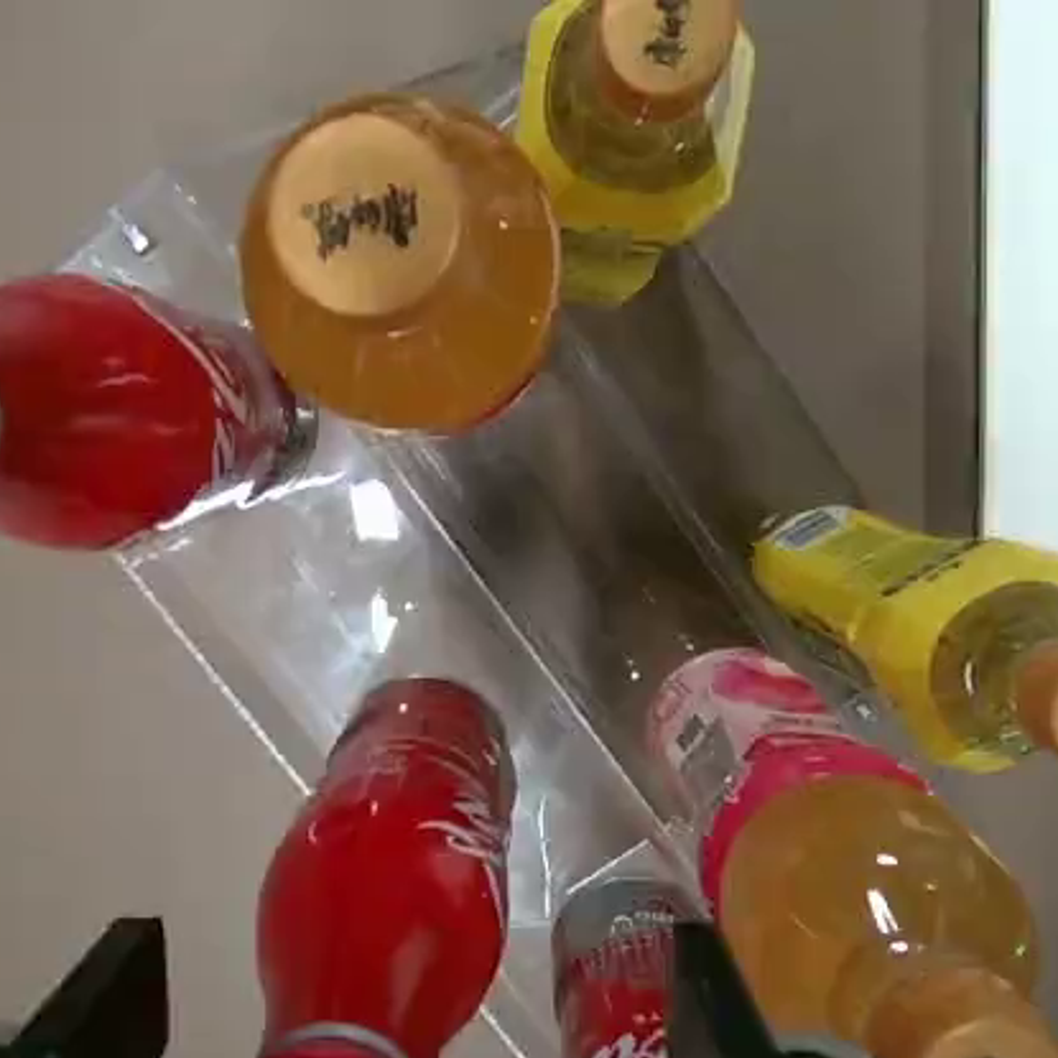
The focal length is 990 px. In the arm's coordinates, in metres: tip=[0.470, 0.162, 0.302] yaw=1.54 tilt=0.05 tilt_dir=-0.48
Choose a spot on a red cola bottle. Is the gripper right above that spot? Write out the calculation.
Red cola bottle: pixel (386, 880)
Spot straight below the gripper: (438, 854)
Error right in the image ≈ -0.009 m
Error up in the image ≈ -0.001 m
Image right, in the arm's axes = (cos(yaw), sin(yaw)) = (cos(1.54), sin(1.54)) = (0.031, 1.000)
Image up, in the arm's axes = (-sin(yaw), cos(yaw)) = (-1.000, 0.031)
Move = error right × image right + error up × image up = -0.009 × (0.031, 1.000) + (-0.001) × (-1.000, 0.031) = (0.001, -0.009) m
Goal = tip + move = (0.470, 0.162) + (0.001, -0.009) = (0.471, 0.153) m
Length of the move = √(0.001² + (-0.009)²) = 0.009 m
Lined up (within 0.02 m)? 0.009 < 0.02, so yes
